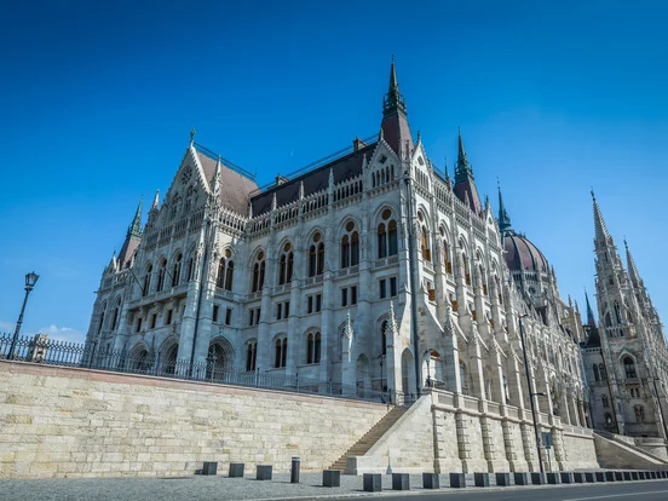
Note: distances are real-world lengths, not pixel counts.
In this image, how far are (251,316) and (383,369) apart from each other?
1503 cm

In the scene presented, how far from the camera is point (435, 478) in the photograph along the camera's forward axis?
1703 cm

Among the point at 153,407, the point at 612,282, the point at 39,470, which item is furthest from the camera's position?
the point at 612,282

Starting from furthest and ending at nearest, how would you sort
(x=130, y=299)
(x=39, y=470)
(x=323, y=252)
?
(x=130, y=299)
(x=323, y=252)
(x=39, y=470)

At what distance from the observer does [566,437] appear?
138 feet

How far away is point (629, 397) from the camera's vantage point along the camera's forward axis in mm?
66130

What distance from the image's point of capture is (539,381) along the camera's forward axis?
4221cm

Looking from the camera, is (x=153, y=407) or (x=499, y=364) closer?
(x=153, y=407)

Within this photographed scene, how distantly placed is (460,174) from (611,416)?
1608 inches

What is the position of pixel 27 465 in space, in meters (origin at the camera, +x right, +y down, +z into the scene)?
(-9.54, 6.68, 15.27)

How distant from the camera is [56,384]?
16630mm

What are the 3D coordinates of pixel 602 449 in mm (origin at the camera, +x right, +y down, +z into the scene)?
(26351, 19567, 47106)

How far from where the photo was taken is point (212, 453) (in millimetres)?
19022

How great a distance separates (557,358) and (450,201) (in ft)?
106

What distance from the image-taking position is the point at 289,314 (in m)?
39.6

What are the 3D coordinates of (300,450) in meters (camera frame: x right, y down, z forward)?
(-1.48, 8.93, 21.64)

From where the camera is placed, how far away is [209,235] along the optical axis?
44.0 metres

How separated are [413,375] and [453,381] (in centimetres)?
313

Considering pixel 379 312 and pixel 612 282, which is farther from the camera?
pixel 612 282

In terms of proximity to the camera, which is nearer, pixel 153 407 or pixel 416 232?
pixel 153 407

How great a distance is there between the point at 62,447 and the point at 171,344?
27300mm

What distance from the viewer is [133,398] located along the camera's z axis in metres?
18.0

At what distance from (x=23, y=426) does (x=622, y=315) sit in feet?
258
